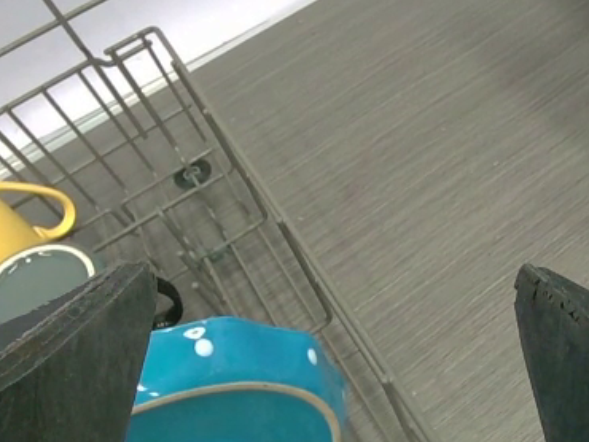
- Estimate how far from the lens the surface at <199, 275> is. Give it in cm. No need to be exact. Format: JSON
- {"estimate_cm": 46}
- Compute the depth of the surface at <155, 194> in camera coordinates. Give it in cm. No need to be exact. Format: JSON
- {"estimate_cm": 60}
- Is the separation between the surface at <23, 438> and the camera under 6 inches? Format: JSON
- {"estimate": true}
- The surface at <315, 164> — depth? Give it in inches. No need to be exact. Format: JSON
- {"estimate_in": 23}
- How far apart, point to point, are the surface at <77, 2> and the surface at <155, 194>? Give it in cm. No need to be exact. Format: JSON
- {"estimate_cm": 23}
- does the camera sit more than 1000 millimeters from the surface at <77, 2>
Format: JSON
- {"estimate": false}
